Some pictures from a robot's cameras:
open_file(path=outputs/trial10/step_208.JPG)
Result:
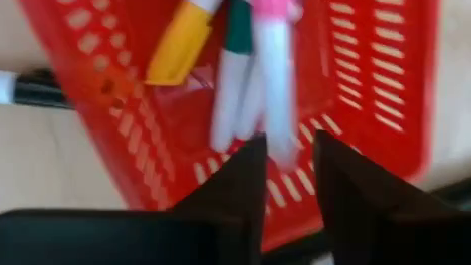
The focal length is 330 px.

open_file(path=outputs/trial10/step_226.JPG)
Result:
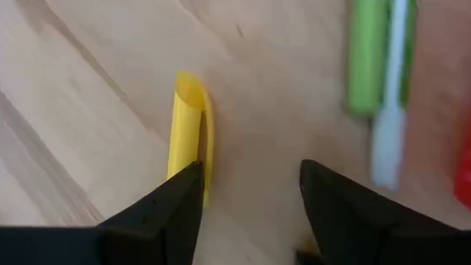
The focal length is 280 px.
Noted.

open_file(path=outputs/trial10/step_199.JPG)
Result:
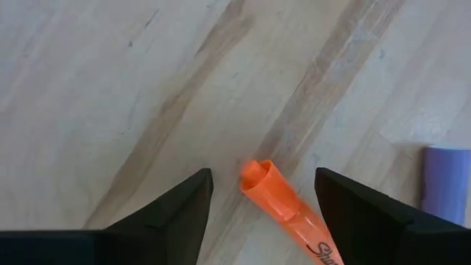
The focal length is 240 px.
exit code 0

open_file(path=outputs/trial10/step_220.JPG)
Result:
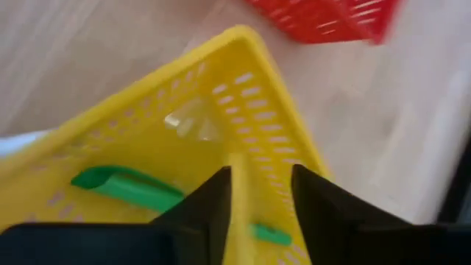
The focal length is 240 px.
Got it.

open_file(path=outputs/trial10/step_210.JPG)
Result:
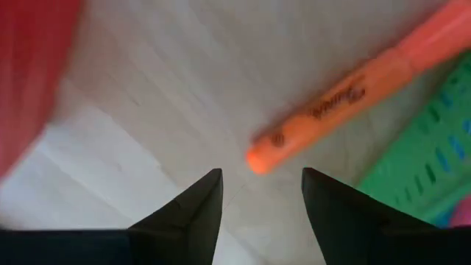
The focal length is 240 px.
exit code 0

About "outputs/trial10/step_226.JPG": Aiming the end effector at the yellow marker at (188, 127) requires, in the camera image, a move up.
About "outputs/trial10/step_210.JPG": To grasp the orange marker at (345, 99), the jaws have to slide right.
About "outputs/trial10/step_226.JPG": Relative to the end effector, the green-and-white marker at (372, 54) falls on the right.
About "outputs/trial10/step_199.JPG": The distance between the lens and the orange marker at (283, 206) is 9.9 cm.
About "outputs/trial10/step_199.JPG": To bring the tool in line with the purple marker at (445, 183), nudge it right.
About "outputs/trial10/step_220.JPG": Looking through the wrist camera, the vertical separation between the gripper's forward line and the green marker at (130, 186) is 1.8 cm down.
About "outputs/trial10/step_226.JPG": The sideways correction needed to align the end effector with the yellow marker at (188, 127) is 2.5 cm left.
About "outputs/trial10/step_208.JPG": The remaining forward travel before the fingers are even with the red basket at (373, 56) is 3.0 cm.
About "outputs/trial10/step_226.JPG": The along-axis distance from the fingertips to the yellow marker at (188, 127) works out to 1.0 cm.
